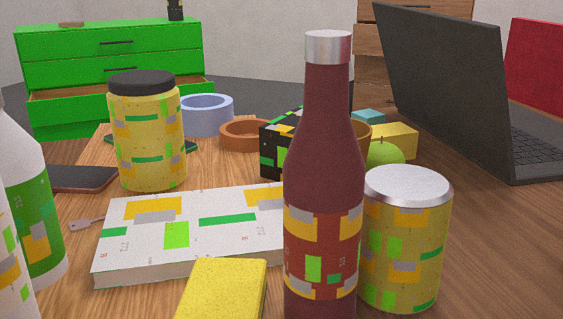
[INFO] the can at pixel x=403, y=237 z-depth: 0.350 m
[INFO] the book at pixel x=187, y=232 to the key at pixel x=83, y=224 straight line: 0.136 m
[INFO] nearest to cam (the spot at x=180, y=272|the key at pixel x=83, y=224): the spot at x=180, y=272
